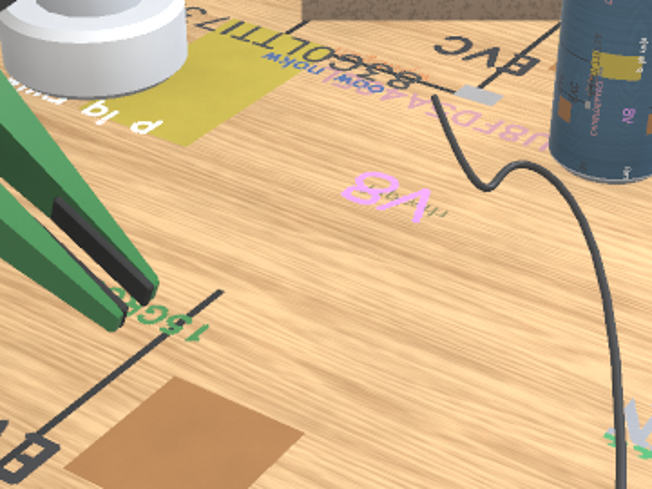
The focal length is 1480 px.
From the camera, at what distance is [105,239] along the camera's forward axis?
0.39 m

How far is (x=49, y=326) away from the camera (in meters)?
0.55

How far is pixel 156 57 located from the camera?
69.4cm

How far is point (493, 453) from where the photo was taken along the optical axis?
1.604 ft

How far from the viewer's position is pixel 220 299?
562 millimetres

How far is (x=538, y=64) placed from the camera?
729 millimetres

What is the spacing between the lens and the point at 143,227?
604 millimetres

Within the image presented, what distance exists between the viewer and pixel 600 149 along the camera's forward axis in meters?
0.62
